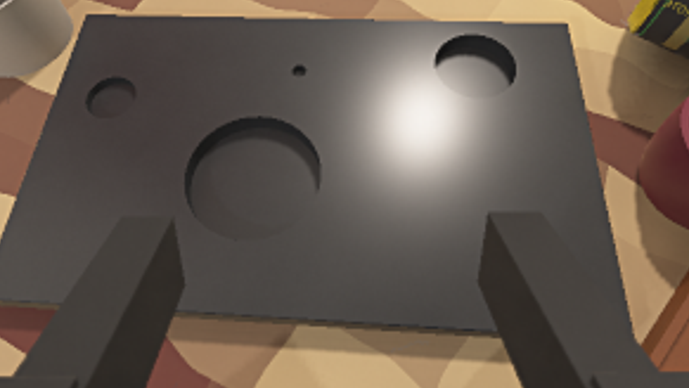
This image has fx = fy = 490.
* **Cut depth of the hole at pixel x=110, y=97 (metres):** 0.004
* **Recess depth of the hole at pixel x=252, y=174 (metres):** 0.008
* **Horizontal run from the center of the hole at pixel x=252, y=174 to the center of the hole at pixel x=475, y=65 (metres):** 0.099
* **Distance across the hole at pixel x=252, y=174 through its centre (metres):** 0.050
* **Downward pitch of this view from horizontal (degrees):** 66
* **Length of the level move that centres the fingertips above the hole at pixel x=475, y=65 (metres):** 0.109
